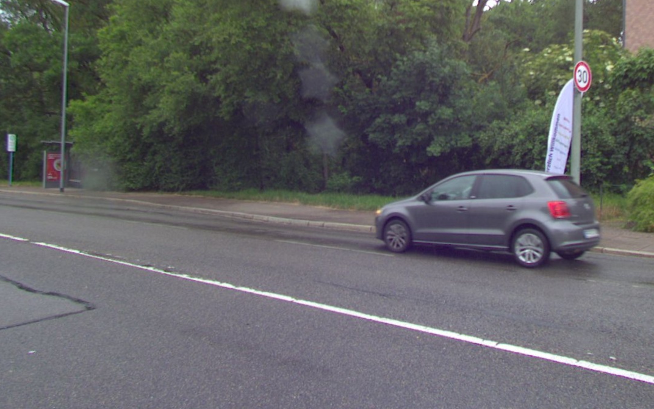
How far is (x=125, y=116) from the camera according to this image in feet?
103

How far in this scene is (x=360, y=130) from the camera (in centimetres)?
2136

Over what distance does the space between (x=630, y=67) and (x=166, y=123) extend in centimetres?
2069

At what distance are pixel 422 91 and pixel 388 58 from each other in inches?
65.7

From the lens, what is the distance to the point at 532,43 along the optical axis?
56.3 m

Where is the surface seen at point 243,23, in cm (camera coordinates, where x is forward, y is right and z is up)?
(1950, -268, 568)

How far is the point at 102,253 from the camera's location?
1002 cm

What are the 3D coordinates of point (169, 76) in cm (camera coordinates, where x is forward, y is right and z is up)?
(2670, -677, 542)

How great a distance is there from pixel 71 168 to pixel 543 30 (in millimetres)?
43563

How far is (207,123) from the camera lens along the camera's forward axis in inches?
1129

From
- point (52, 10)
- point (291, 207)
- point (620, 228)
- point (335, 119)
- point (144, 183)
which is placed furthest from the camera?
point (52, 10)

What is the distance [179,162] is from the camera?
100ft

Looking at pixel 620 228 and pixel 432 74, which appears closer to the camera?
pixel 620 228

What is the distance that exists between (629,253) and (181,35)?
887 inches

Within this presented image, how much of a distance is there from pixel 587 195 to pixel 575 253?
0.82 metres

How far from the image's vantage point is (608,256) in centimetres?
806

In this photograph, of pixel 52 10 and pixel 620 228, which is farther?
pixel 52 10

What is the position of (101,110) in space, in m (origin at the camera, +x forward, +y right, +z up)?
(36.64, -13.14, 5.40)

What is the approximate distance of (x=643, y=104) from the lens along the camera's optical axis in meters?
16.4

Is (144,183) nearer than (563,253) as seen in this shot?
No

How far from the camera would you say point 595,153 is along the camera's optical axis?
1659 cm

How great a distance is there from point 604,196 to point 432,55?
38.7 ft

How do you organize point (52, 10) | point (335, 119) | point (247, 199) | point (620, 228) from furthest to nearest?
point (52, 10) > point (247, 199) > point (335, 119) > point (620, 228)
